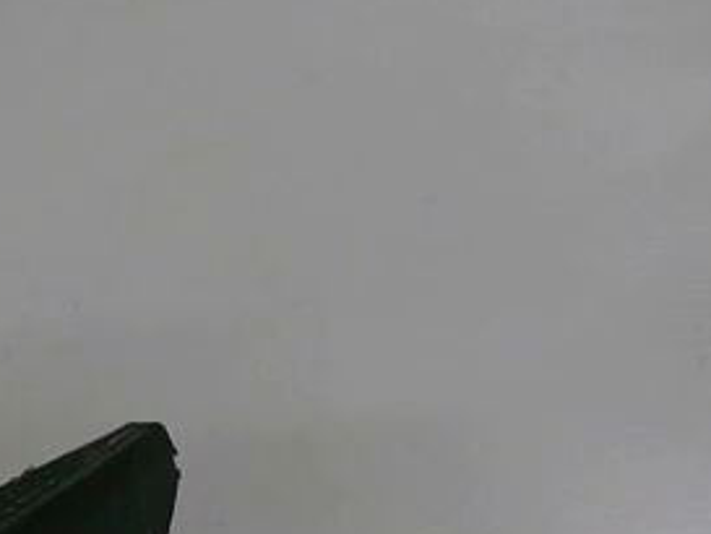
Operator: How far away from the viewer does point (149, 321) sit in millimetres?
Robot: 363
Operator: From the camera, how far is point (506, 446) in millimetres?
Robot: 322
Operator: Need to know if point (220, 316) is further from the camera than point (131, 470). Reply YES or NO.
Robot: YES
